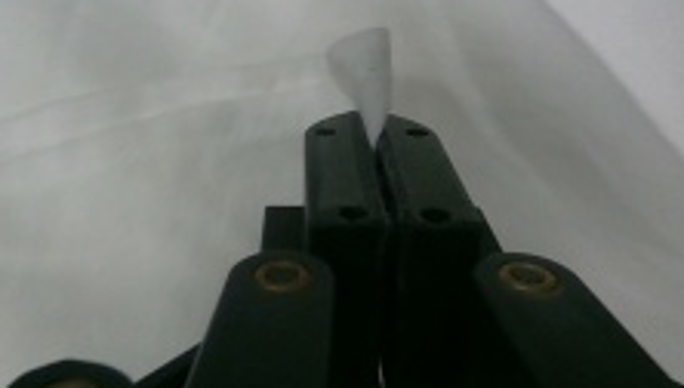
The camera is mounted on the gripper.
<question>depth of the surface at [574, 247]</question>
<answer>Close to 16 cm.</answer>
<question>Is distance camera to the surface at [100, 112] smaller than 24 cm? True or false?</question>
<answer>True</answer>
<question>how far away is the surface at [16, 164] from the camera in this shot</question>
<answer>Its depth is about 17 cm.</answer>
<question>How much depth separates the surface at [392, 300] from the surface at [171, 115]?</question>
<answer>Roughly 9 cm farther from the camera.</answer>
<question>How far does the garment at pixel [29, 1] lie from the point of view of this shot?</question>
<answer>Its depth is about 17 cm.</answer>
<question>What's the z-distance of the surface at [328, 97] from the camera?</question>
<answer>Depth: 17 cm.</answer>
<question>How far does the surface at [389, 47] lie from the point of view of this shot?</question>
<answer>The depth is 17 cm.</answer>
